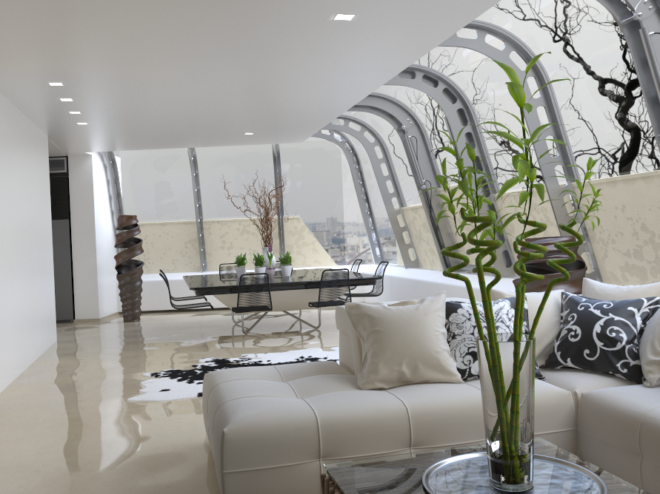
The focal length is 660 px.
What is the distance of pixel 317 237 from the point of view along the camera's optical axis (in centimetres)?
1272

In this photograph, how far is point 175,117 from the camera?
27.2 ft

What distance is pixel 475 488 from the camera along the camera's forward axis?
7.55 feet

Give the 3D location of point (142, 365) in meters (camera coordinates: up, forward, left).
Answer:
(-1.29, 7.10, 2.03)

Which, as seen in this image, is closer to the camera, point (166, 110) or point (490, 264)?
point (490, 264)

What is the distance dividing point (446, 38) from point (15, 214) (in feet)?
15.7

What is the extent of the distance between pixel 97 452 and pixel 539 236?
5.04m

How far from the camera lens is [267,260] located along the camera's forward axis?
384 inches

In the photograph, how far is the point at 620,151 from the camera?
5676 mm

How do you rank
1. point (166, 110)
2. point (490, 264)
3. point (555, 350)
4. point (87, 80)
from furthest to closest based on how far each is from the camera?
point (166, 110) > point (87, 80) > point (555, 350) > point (490, 264)

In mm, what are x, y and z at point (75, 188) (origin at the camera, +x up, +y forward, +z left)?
(1022, 11317, 4409)

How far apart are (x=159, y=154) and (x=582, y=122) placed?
26.9ft

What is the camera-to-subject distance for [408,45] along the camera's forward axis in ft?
18.2

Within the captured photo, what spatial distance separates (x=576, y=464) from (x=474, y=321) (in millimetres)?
1403

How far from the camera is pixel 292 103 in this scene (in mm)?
7694

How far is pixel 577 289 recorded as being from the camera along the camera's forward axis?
536 centimetres

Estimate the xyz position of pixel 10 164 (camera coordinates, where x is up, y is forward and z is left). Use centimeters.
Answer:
(87, 684, 336)

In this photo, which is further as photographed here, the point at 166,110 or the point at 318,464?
the point at 166,110

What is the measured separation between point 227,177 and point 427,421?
9.65 meters

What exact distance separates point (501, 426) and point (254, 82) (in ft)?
16.6

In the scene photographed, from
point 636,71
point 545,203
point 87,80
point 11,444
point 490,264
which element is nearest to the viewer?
point 490,264

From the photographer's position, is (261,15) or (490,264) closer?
(490,264)

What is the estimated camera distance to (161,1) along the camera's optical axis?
13.9ft
